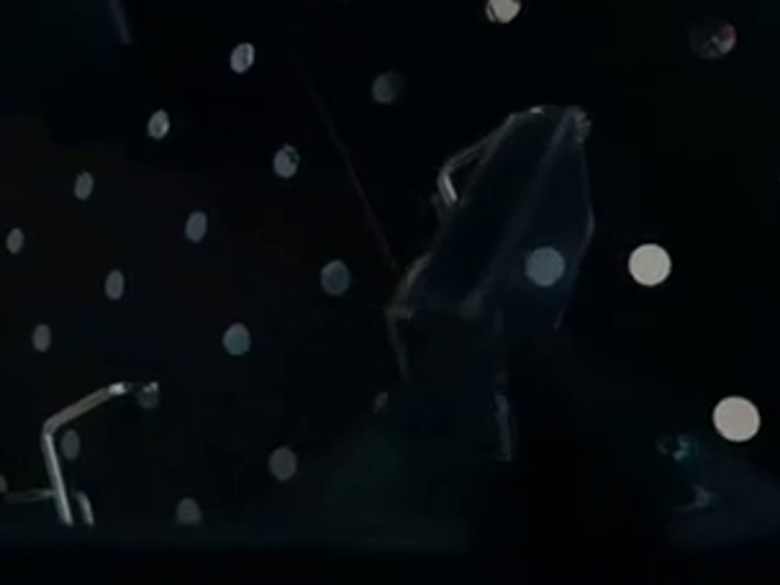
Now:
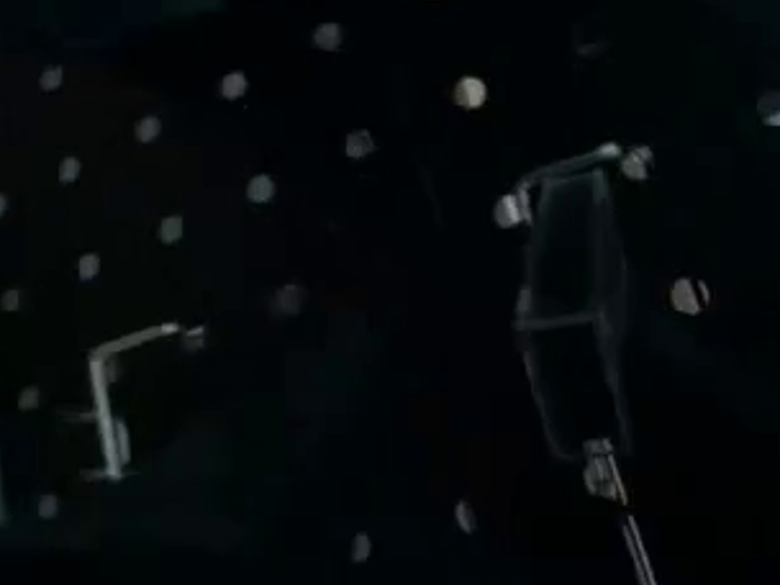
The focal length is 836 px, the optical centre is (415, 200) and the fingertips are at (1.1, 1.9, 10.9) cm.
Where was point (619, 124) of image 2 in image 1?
[548, 90]
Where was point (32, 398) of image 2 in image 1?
[1, 485]
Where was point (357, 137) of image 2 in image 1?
[284, 154]
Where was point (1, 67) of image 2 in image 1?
out of view
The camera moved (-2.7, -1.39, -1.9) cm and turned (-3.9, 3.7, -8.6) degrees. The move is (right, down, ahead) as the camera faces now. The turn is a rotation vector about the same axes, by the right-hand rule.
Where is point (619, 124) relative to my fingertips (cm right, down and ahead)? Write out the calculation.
In image 1: (548, 90)
Lens distortion: small
Corrected for the turn = (548, 90) rotated by (3.9, -3.7, 8.6) degrees = (514, 50)
Shift in x = 514 - 619 = -105 px
Pixels from centre = 514 - 415 = 99 px
Depth = (focal length · move right - pixels from centre · move ahead) / shift = (836 · (-2.7) - 99 · (-1.9)) / (-105) = (-2257.2 - (-188.1)) / (-105) = -2069.1 / (-105) = 19.7 cm
Right of the camera = (x - centre x) · depth / focal length = (619 - 415) · 19.7 / 836 = 4.8 cm
Down from the camera = (y - centre y) · depth / focal length = (124 - 200) · 19.7 / 836 = -1.8 cm
From the fingertips = (right, down, depth) - fingertips = (4.8, -1.8, 19.7) - (1.1, 1.9, 10.9) = (3.7, -3.7, 8.8) cm
Would the fingertips close on that exact spot? no
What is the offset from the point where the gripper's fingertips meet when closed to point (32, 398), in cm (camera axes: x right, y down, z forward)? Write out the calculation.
In image 1: (1, 485)
Lens distortion: small
Corrected for the turn = (1, 485) rotated by (3.9, -3.7, 8.6) degrees = (-95, 362)
Shift in x = -95 - 32 = -127 px
Pixels from centre = -95 - 415 = -510 px
Depth = (focal length · move right - pixels from centre · move ahead) / shift = (836 · (-2.7) - (-510) · (-1.9)) / (-127) = (-2257.2 - 969) / (-127) = -3226.2 / (-127) = 25.4 cm
Right of the camera ≈ -11.8 cm
Down from the camera ≈ 6.1 cm
From the fingertips = (right, down, depth) - fingertips = (-11.8, 6.1, 25.4) - (1.1, 1.9, 10.9) = (-12.9, 4.2, 14.5) cm
Would the fingertips close on that exact spot? no
